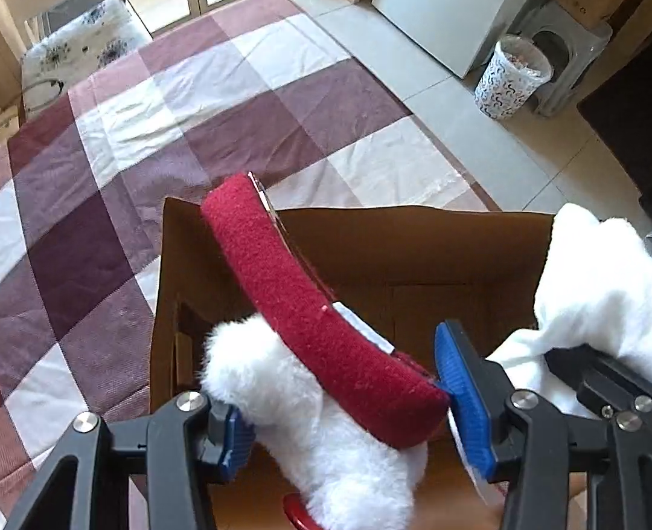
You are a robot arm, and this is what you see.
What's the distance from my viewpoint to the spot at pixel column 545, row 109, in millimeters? The depth of the spot at pixel column 545, row 109 is 1269 millimeters.
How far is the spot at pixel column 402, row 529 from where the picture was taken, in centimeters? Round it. The depth of the spot at pixel column 402, row 529 is 7 centimeters.
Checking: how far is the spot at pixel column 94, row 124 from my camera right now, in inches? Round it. The camera is separated from the spot at pixel column 94, row 124 by 13 inches.
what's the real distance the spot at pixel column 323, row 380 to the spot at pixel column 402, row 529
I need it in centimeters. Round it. The straight-line distance between the spot at pixel column 323, row 380 and the spot at pixel column 402, row 529 is 4 centimeters.
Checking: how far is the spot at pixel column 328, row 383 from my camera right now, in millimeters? The distance between the lens and the spot at pixel column 328, row 383 is 85 millimeters.
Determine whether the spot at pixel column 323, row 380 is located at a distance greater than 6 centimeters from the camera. Yes
